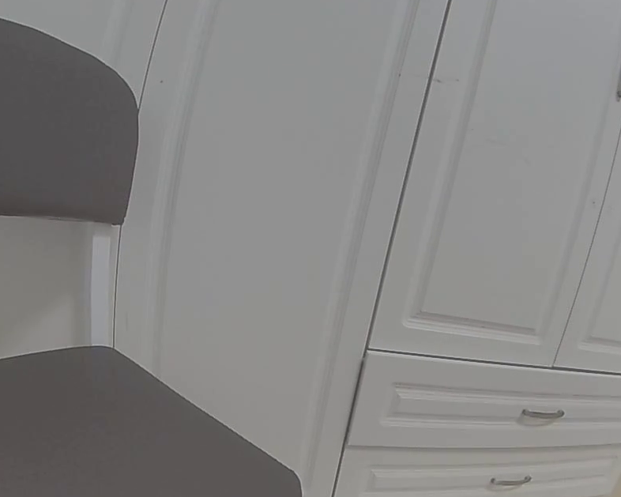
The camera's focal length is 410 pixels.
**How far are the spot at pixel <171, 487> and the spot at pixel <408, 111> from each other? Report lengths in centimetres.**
Best guess: 56.3 cm.

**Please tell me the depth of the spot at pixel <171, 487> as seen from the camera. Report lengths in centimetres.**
That's 28.7 cm.

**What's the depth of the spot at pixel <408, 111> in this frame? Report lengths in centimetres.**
Close to 60.2 cm.

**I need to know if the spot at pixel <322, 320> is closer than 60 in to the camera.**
Yes

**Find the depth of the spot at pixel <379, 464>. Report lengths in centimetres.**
About 69.5 cm.

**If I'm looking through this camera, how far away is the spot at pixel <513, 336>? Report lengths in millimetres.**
Roughly 681 mm.

